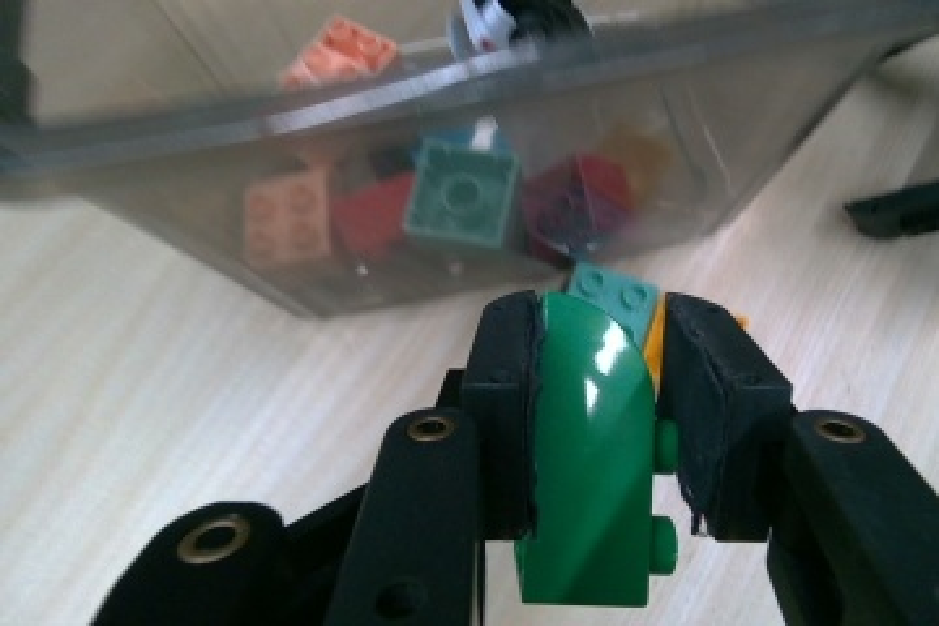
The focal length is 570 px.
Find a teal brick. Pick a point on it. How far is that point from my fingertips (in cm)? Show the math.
Where the fingertips would meet: at (600, 350), depth ~ 11.4 cm
Teal brick: at (614, 296), depth ~ 20.6 cm
Forward = object depth - fingertip depth = 20.6 - 11.4 = 9.2 cm
Right of the fingertips ~ 1.3 cm
Down from the fingertips ~ -1.4 cm
Straight-line distance = sqrt(forward**2 + right**2 + down**2) = sqrt(9.2**2 + 1.3**2 + (-1.4)**2) = 9.4 cm
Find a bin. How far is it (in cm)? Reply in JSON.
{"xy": [431, 194], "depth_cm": 14.7}
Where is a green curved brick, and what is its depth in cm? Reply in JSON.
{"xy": [590, 444], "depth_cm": 9.0}
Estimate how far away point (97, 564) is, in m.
0.19
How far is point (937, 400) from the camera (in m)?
0.21
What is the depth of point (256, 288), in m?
0.18
